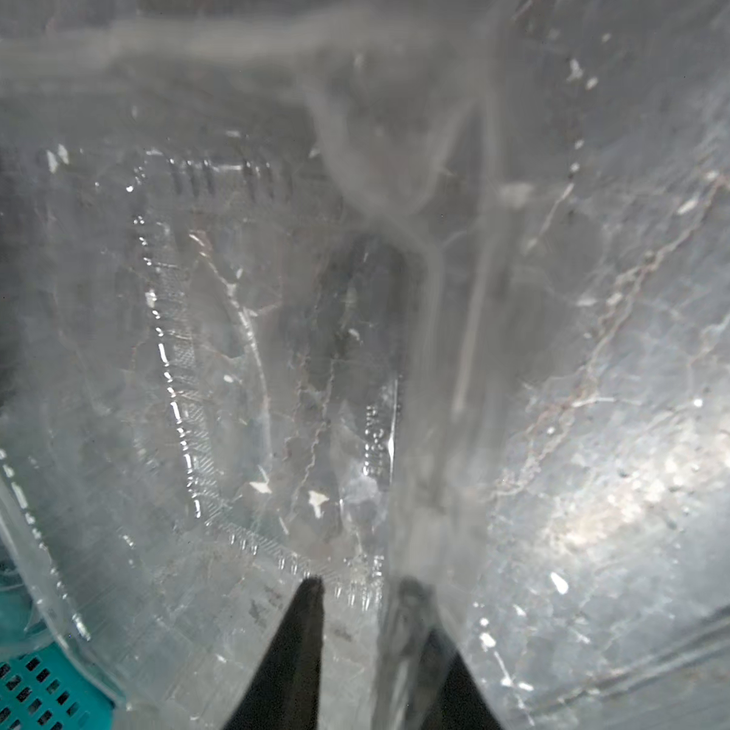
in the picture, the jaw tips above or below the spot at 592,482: below
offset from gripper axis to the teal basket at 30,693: left: 0.23 metres and down: 0.23 metres
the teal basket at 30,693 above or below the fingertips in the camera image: below
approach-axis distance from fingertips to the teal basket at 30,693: 0.09 metres
